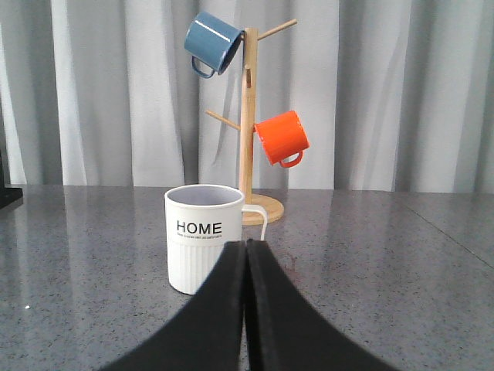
Q1. What's the left-right separation from the fingertips to the cup? I need it in centimeters. Positive means right.
A1. -4.3

Q2. Ignoring left-right and up-down, how far ahead of the fingers along the tool axis is the cup? I need it in centimeters.
A2. 22.4

